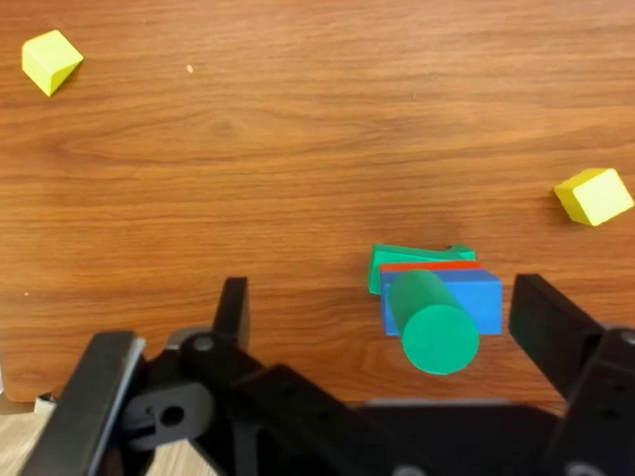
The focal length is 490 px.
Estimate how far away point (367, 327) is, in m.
0.381
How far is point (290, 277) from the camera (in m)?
0.380
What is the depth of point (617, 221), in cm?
35.2
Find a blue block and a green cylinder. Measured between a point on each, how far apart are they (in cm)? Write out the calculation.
Blue block: pixel (473, 285), depth ~ 25.2 cm
Green cylinder: pixel (440, 339), depth ~ 20.5 cm
Offset across the image ~ 3.5 cm
Depth offset = 25.2 - 20.5 = 4.7 cm
Distance = sqrt(offset across the image**2 + depth offset**2) = sqrt(3.5**2 + 4.7**2) = 5.9 cm
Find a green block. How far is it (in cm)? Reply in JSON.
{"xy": [387, 253], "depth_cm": 31.3}
